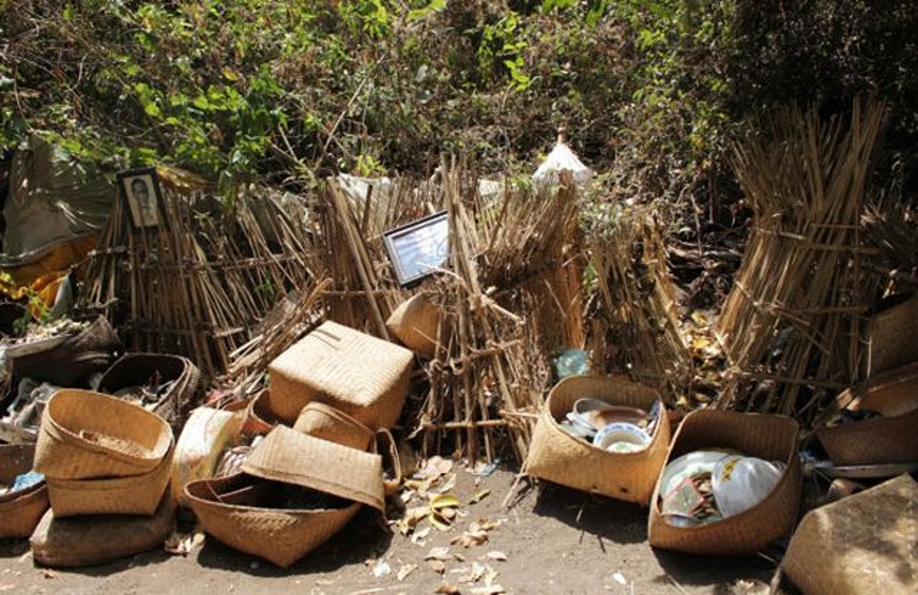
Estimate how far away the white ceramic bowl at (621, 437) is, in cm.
349.2
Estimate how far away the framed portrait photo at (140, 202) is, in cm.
472.7
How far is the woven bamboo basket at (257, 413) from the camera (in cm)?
411.3
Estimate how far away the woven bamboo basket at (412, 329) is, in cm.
417.2
